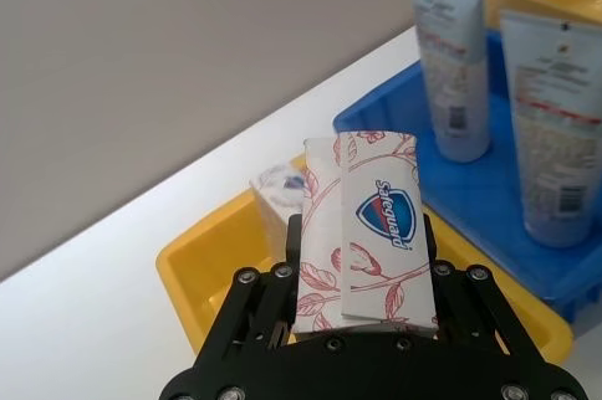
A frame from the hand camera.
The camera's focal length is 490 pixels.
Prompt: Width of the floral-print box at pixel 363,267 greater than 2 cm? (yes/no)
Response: yes

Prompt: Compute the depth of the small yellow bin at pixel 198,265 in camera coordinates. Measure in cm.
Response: 37.4 cm

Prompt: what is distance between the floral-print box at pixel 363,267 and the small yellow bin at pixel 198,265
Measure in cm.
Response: 27.1 cm

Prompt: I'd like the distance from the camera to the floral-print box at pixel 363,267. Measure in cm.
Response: 13.2 cm

